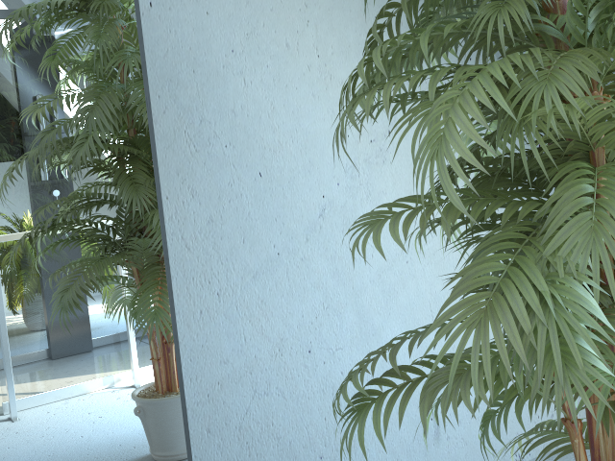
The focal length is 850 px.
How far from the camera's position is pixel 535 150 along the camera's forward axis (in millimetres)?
1272

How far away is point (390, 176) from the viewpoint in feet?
8.39

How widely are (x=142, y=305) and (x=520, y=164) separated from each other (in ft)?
3.46

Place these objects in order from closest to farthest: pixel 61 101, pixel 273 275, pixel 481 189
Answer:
pixel 481 189 → pixel 61 101 → pixel 273 275

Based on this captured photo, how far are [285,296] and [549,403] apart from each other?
100 cm

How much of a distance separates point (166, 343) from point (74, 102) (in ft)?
2.13

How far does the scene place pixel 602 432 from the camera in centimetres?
153

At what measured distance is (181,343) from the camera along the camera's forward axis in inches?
87.4

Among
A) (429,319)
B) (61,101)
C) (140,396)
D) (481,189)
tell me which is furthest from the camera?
(429,319)

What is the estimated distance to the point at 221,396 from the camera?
229cm

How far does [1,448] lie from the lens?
6.61 feet

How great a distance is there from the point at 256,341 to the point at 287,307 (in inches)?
5.1

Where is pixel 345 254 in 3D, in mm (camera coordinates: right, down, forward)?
(111, 68, 2481)

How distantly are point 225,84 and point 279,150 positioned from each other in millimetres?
236

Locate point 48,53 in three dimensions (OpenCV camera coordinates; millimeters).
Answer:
(-614, -421, 2030)

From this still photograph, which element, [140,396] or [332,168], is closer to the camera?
[140,396]

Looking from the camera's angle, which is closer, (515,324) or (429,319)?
(515,324)

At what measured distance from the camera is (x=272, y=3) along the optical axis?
232 cm

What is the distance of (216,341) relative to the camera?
2274 millimetres

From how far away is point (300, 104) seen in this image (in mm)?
2382

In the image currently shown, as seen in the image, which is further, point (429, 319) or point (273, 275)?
point (429, 319)

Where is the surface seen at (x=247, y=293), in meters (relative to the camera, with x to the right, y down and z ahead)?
(-0.16, 0.17, 2.32)

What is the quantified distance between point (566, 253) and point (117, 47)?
1340 millimetres
